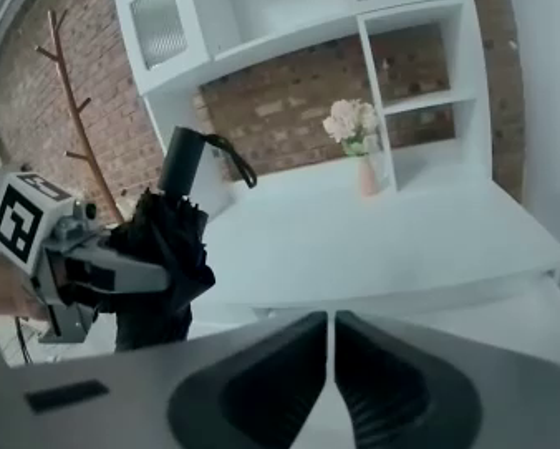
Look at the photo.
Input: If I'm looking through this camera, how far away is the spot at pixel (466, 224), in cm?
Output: 46.4 cm
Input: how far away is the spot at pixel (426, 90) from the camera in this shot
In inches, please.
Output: 28.7 in
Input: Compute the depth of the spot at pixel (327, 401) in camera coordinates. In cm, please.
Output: 36.7 cm
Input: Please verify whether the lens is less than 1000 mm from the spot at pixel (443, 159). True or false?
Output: true
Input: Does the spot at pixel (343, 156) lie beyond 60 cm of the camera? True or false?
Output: true
